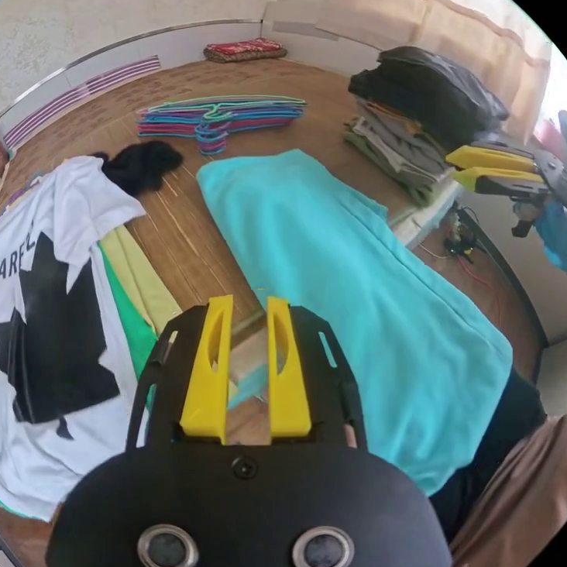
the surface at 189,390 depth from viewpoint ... 6.5 cm
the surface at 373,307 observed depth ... 27.5 cm
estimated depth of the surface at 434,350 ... 24.0 cm
